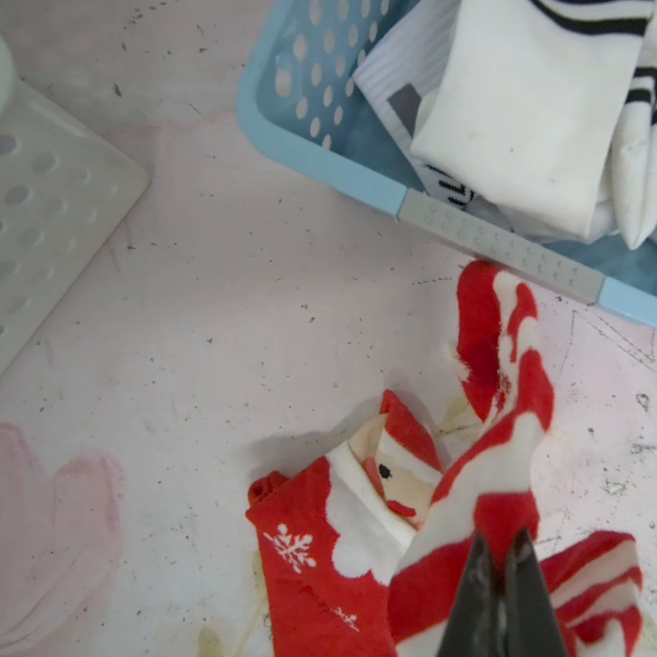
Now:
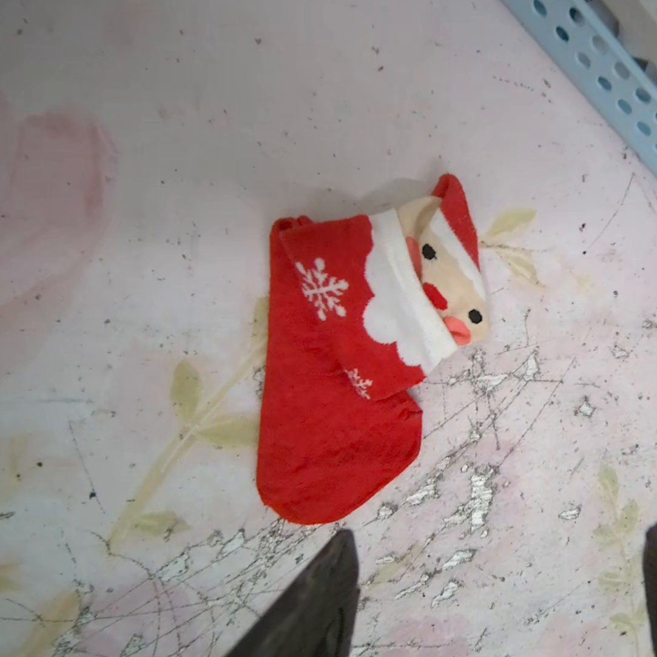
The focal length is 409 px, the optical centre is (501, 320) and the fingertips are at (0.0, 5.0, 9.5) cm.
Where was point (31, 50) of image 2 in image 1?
[52, 418]
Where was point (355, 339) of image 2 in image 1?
[331, 583]
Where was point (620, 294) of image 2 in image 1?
[596, 429]
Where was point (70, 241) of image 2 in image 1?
[100, 555]
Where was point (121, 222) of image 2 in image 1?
[135, 526]
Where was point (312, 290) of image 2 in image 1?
[283, 551]
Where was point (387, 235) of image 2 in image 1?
[344, 468]
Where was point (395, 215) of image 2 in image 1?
[347, 447]
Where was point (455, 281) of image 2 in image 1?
[415, 489]
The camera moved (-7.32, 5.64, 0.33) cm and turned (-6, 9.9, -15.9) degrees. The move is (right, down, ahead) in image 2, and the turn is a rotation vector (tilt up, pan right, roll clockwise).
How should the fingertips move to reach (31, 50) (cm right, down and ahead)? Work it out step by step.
Match in image 1: (52, 418)
Lens distortion: small
With the camera's turn undone = (52, 418) rotated by (6, -9.9, 15.9) degrees = (-147, 224)
Disparity in x = -147 - 31 = -178 px
Pixels from centre = -147 - 501 = -648 px
Depth = (focal length × move right - pixels from centre × move ahead) / disparity = (409 × (-7.32) - (-648) × 0.33) / (-178) = (-2993.88 - (-213.84)) / (-178) = -2780.04 / (-178) = 15.6 cm
Right of the camera ≈ -18.0 cm
Down from the camera ≈ -9.7 cm
From the fingertips = (right, down, depth) - fingertips = (-18.0, -9.7, 15.6) - (0.0, 5.0, 9.5) = (-18.0, -14.7, 6.1) cm
Between the fingers? no
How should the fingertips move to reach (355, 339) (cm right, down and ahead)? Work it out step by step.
Match in image 1: (331, 583)
Lens distortion: small
With the camera's turn undone = (331, 583) rotated by (6, -9.9, 15.9) degrees = (188, 483)
Disparity in x = 188 - 355 = -167 px
Pixels from centre = 188 - 501 = -313 px
Depth = (focal length × move right - pixels from centre × move ahead) / disparity = (409 × (-7.32) - (-313) × 0.33) / (-167) = (-2993.88 - (-103.29)) / (-167) = -2890.59 / (-167) = 17.3 cm
Right of the camera = (x - centre x) × depth / focal length = (355 - 501) × 17.3 / 409 = -6.2 cm
Down from the camera = (y - centre y) × depth / focal length = (339 - 320) × 17.3 / 409 = 0.8 cm
From the fingertips = (right, down, depth) - fingertips = (-6.2, 0.8, 17.3) - (0.0, 5.0, 9.5) = (-6.2, -4.2, 7.8) cm
Between the fingers? no
